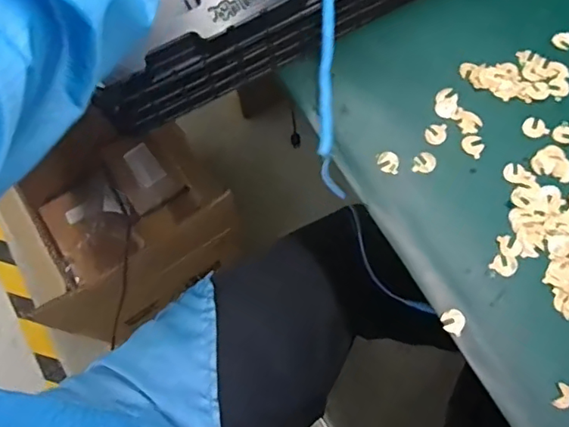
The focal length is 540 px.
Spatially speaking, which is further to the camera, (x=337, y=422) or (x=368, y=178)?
(x=337, y=422)

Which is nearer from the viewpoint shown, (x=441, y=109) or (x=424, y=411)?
(x=441, y=109)

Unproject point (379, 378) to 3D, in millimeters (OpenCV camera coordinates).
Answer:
(190, 330, 1077)

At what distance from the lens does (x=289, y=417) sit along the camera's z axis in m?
0.56

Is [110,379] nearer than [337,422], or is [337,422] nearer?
[110,379]

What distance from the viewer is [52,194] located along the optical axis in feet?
4.09

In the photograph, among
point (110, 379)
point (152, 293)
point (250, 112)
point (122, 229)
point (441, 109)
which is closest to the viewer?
point (441, 109)

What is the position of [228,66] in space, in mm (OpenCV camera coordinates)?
(-48, -127, 464)

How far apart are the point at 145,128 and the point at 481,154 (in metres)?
0.30

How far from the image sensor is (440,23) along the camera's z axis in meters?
0.49

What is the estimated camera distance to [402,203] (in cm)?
45.1

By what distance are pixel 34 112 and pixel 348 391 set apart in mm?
933

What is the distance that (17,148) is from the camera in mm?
283

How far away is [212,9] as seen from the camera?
0.43 m

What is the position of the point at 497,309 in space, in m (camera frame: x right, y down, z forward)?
(0.168, 0.075, 0.424)

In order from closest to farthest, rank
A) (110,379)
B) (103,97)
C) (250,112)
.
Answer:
(103,97)
(110,379)
(250,112)

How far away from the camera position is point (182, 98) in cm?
47.2

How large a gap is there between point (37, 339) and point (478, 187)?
1040 millimetres

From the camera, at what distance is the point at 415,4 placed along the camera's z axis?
501mm

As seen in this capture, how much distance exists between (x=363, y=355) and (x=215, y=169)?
0.56 m

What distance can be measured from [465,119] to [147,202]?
787 mm

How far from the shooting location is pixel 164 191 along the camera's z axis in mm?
1114

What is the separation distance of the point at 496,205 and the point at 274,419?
30.0cm
